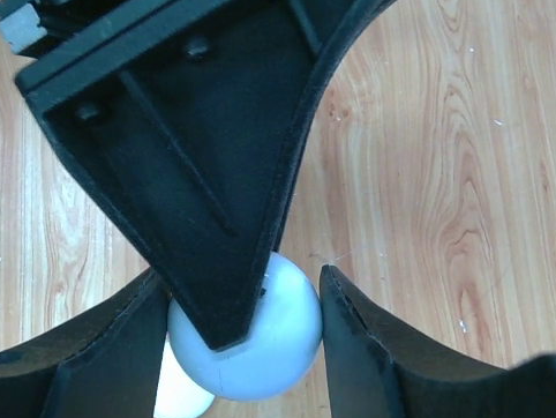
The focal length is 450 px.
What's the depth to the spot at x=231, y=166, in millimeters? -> 102 mm.
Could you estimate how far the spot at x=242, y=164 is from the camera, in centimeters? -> 10.2 cm.
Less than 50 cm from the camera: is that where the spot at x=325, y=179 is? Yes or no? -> Yes.
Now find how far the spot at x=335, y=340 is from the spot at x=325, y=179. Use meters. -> 0.218 m.
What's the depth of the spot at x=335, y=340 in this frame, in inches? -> 4.7 in.
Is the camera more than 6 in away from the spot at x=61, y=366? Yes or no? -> No.
